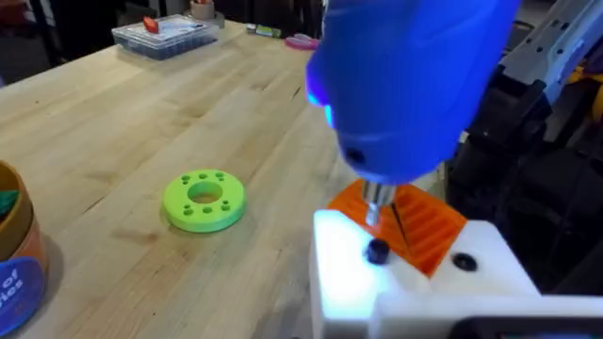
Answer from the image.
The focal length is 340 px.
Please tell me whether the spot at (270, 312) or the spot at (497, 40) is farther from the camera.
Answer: The spot at (270, 312)
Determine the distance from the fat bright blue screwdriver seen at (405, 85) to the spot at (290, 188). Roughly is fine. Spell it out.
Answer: Thirty-six centimetres
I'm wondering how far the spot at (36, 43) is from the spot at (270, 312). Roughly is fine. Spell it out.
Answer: Three hundred fifty-one centimetres
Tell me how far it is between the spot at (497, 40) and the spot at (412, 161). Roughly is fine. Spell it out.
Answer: Four centimetres
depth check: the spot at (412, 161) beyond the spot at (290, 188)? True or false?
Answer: False
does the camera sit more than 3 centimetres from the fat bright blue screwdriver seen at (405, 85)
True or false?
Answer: True
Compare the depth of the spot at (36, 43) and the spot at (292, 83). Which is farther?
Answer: The spot at (36, 43)
